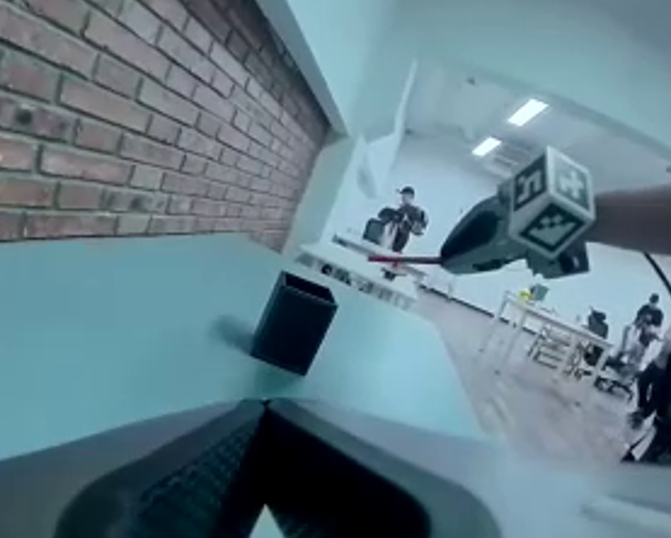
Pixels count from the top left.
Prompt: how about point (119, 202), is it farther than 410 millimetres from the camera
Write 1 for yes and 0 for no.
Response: 1

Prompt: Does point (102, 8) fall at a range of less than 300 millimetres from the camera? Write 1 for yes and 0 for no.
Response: 0

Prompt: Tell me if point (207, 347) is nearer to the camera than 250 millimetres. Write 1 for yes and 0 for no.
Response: 0

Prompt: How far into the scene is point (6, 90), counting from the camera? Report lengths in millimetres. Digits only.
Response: 324

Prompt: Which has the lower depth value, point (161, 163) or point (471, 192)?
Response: point (161, 163)

